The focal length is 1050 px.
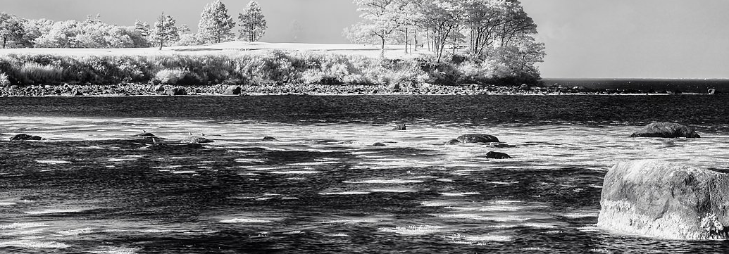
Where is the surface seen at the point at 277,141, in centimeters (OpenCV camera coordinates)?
(-403, 66, 4861)

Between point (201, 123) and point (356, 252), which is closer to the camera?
point (356, 252)

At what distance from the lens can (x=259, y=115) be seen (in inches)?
2946

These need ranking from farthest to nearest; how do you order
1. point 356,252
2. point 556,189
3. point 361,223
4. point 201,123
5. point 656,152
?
point 201,123, point 656,152, point 556,189, point 361,223, point 356,252

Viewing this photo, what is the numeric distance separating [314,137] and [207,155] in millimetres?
12289

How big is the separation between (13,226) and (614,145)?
32.4 metres

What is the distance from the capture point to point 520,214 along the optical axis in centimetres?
2480

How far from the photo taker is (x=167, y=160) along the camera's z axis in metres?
37.6

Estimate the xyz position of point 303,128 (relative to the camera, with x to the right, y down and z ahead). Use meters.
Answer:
(-3.45, 0.08, 59.41)

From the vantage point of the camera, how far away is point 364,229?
2223 cm

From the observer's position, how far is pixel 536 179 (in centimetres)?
3275

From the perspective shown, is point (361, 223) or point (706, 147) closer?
point (361, 223)

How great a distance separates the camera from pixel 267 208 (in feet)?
82.6

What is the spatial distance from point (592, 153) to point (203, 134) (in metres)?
19.8

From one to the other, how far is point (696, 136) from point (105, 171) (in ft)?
110

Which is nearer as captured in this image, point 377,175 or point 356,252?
point 356,252

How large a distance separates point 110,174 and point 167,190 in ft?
15.5

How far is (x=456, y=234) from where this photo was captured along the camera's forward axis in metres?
21.6

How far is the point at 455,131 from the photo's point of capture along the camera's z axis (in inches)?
2278

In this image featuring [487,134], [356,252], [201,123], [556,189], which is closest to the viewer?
[356,252]

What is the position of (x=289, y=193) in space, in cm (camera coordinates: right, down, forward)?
(-203, 180, 2846)

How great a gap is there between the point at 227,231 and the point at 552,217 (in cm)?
769

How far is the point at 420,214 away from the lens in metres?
24.5
